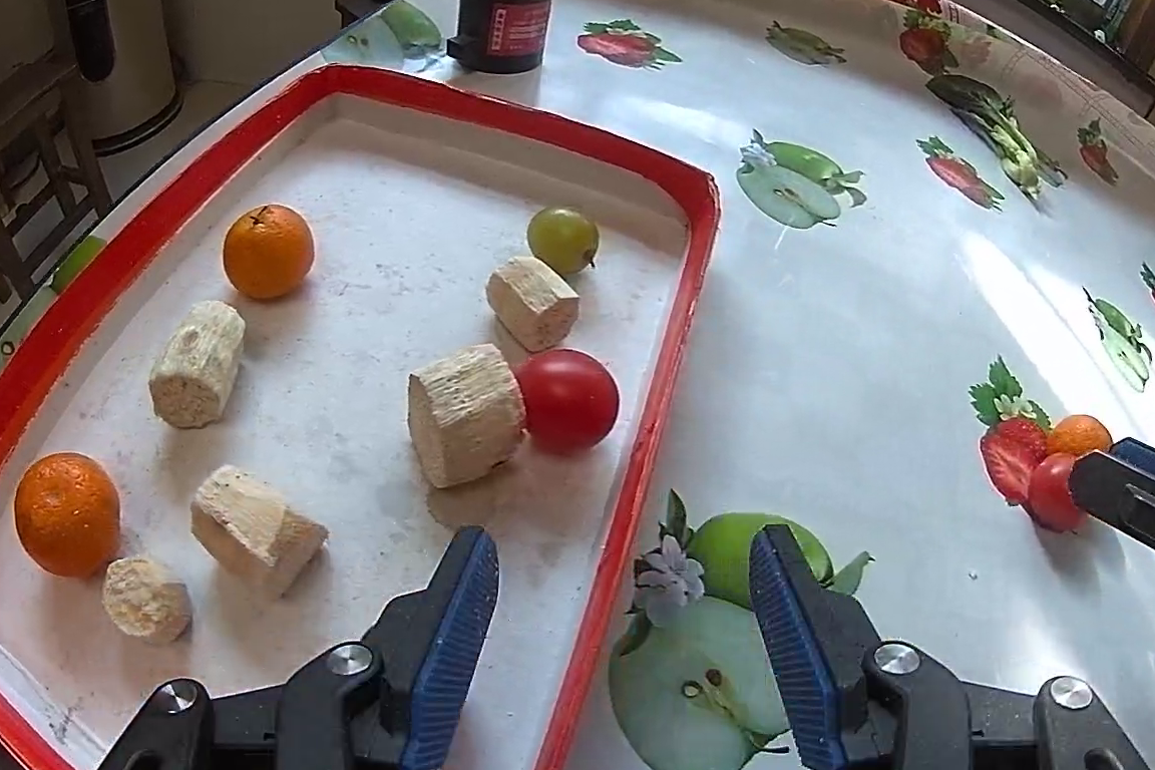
Which is it in the photo: is the green fruit at <694, 697> up or down from the red tomato at <571, 398>?
=> down
In terms of the image's left and right, which way does the green fruit at <694, 697> go to reach the red-rimmed white tray at <415, 181>?
=> left
does moving the red-rimmed white tray at <415, 181> to the green fruit at <694, 697> mean bringing it closer to the camera or farther from the camera?
=> closer
